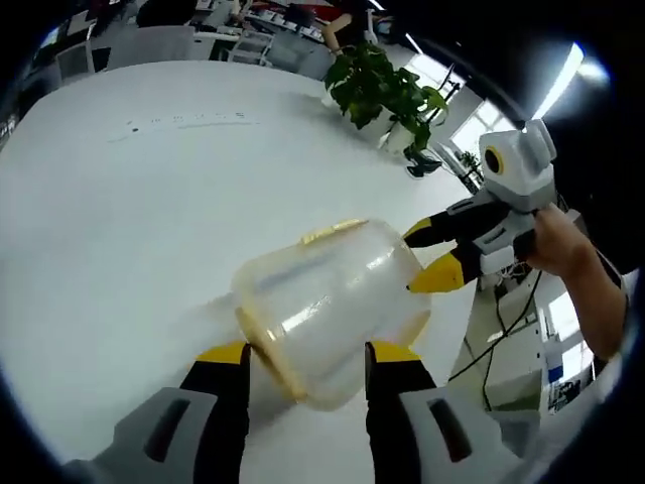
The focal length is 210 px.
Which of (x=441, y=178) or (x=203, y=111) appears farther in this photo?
(x=441, y=178)

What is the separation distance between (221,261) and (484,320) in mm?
2740

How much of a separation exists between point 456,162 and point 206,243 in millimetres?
3430

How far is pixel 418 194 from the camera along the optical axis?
52.6cm

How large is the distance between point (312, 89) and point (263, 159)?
2.206 ft

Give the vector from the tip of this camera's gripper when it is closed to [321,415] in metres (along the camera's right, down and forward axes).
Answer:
(0.006, 0.102, 0.020)

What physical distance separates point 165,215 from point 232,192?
0.282ft

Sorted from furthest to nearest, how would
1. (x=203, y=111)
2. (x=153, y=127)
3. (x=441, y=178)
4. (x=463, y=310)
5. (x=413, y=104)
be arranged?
(x=441, y=178) > (x=413, y=104) > (x=463, y=310) > (x=203, y=111) > (x=153, y=127)

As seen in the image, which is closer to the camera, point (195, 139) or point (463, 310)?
point (195, 139)

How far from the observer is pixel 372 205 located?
0.365 m

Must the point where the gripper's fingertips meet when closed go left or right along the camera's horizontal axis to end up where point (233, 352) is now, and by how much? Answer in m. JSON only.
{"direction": "left", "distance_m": 0.038}

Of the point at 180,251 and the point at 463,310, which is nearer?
the point at 180,251

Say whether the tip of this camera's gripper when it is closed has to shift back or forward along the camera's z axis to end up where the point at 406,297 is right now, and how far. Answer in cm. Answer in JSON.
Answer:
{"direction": "forward", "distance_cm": 4.7}

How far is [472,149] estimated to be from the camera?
131.43 inches

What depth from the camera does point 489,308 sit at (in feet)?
6.619

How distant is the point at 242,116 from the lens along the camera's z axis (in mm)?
347

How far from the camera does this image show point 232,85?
0.431 m

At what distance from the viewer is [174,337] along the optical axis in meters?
0.129

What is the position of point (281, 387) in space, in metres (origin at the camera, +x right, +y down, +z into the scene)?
(-0.030, 0.119, 0.147)

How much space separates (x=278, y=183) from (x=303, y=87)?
2.214 ft

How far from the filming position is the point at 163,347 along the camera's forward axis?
12.0 cm

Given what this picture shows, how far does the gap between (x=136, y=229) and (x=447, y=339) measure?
1.442 ft

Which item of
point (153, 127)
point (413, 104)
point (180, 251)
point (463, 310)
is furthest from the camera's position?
point (413, 104)

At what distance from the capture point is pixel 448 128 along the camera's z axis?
3.480 m

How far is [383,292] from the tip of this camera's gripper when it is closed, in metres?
0.067

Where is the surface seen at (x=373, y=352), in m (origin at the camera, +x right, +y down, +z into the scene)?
(0.028, 0.055, 0.097)

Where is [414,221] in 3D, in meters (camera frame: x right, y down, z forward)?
(0.205, -0.049, 0.418)
